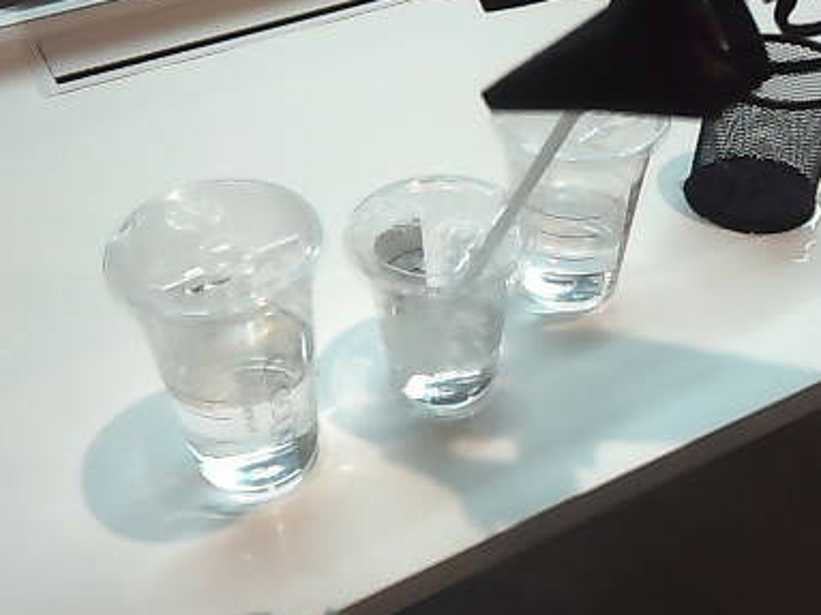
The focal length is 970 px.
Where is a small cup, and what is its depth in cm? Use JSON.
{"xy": [416, 230], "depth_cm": 49.1}
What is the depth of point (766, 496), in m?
1.27
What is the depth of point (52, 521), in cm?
49.4
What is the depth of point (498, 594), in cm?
118.5
